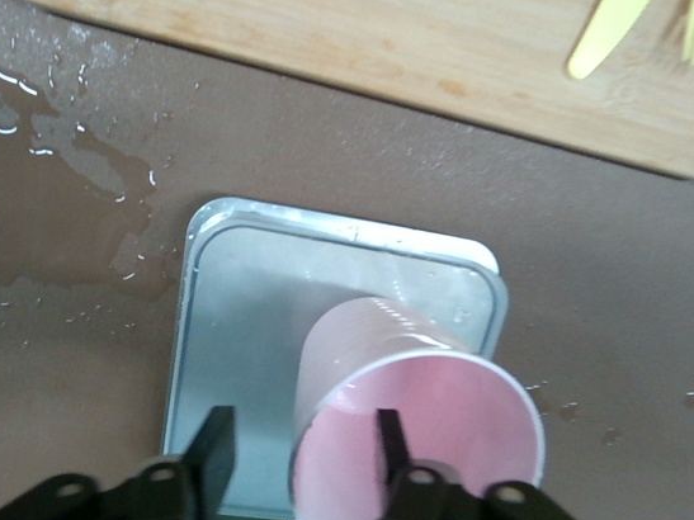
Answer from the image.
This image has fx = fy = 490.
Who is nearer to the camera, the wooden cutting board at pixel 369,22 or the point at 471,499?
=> point at 471,499
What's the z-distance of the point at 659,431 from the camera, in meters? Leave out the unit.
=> 0.301
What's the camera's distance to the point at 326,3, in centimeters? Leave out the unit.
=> 20.4
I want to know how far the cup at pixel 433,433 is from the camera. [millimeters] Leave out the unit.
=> 203
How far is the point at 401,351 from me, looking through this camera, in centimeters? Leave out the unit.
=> 14.2
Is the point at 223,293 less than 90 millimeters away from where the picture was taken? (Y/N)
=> N
